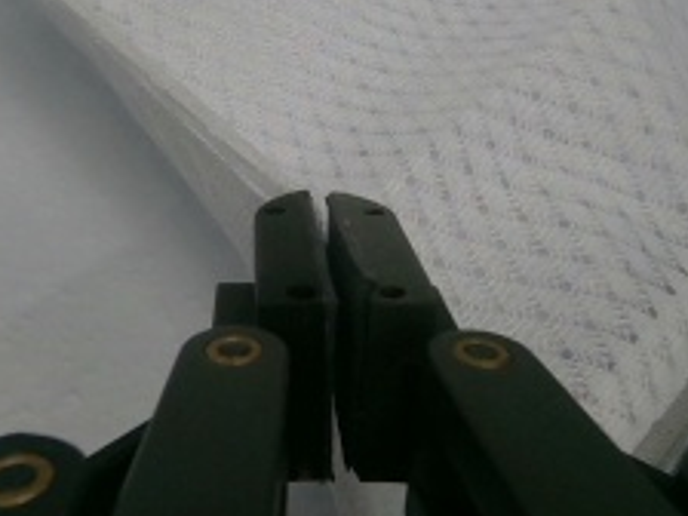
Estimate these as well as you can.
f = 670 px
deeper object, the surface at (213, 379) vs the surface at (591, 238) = The surface at (591, 238)
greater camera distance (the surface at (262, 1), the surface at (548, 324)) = The surface at (262, 1)
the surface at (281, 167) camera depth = 13 centimeters
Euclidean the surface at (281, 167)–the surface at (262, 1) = 5 centimeters
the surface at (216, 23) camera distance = 15 centimeters
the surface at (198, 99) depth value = 13 centimeters
